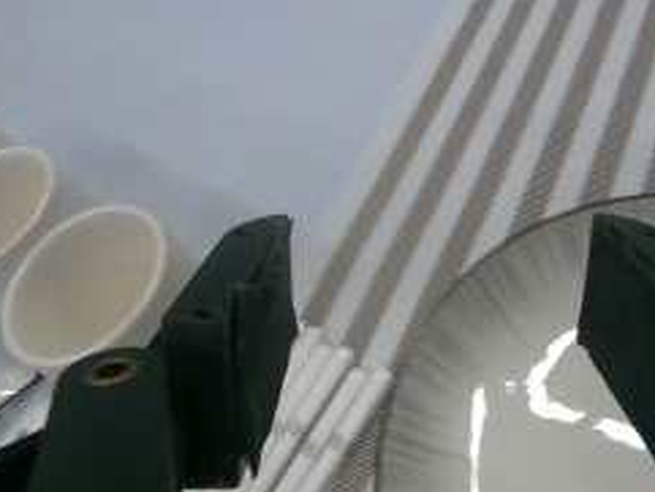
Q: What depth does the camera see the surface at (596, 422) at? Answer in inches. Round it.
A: Estimated at 8 inches.
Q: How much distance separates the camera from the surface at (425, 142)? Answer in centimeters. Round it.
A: Around 28 centimeters.
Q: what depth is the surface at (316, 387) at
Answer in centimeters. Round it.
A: I'd estimate 23 centimeters.
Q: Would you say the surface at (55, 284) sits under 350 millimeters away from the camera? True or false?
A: true
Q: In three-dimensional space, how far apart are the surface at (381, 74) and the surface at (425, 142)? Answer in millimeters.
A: That's roughly 57 millimeters.
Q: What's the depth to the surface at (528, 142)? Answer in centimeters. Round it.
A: Looks like 26 centimeters.
